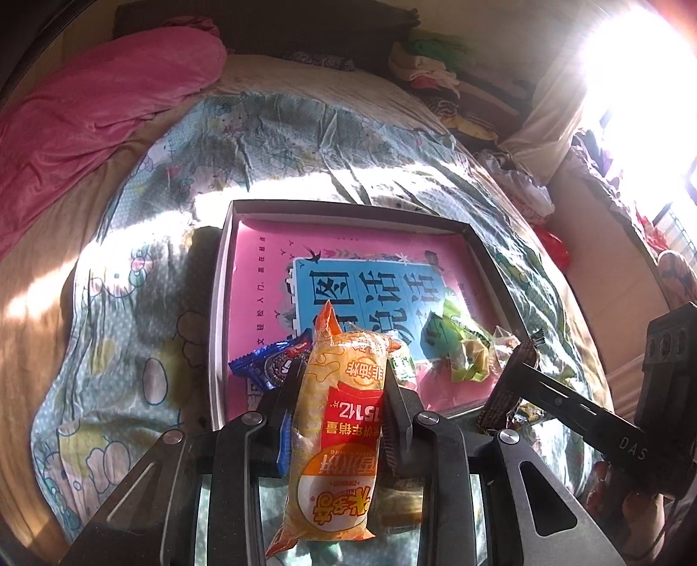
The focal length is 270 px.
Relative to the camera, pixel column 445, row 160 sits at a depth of 548 mm.
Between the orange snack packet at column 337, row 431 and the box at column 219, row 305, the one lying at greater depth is the box.
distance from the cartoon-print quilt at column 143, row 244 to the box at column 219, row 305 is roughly 124 mm
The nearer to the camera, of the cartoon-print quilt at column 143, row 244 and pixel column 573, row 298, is the cartoon-print quilt at column 143, row 244.
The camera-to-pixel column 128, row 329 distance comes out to 180 mm.
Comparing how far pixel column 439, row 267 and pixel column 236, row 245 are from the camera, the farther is pixel column 439, row 267.
